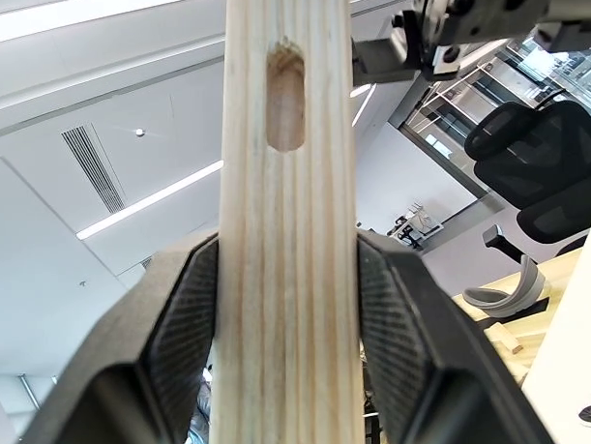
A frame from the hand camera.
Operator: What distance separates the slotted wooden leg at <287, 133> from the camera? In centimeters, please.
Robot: 9.6 centimeters
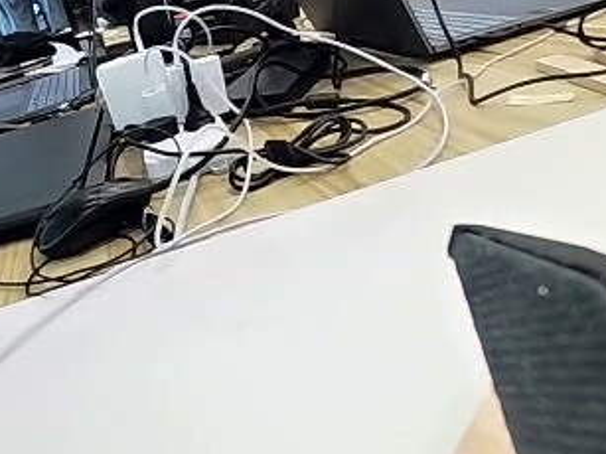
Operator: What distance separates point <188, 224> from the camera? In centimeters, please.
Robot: 48.3 centimeters
